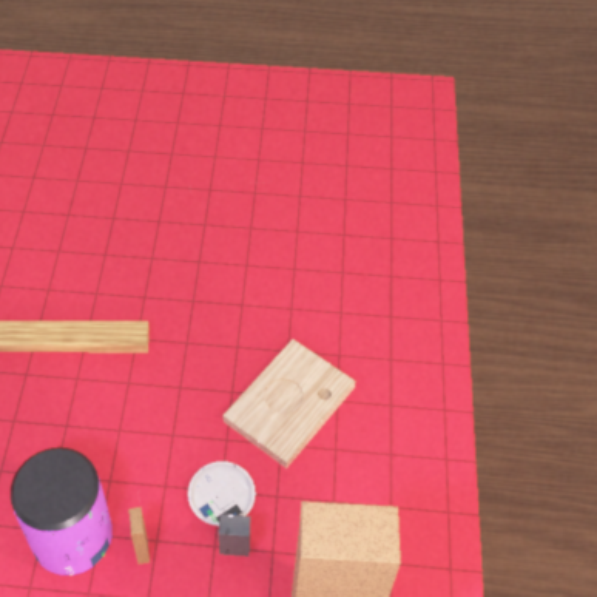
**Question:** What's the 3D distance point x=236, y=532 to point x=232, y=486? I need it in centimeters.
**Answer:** 7.9 centimetres

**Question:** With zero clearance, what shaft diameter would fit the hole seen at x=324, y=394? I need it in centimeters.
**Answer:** 1.3 centimetres

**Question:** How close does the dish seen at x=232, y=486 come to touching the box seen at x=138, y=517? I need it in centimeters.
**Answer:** 4.7 centimetres

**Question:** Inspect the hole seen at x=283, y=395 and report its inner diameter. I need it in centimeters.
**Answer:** 3.9 centimetres

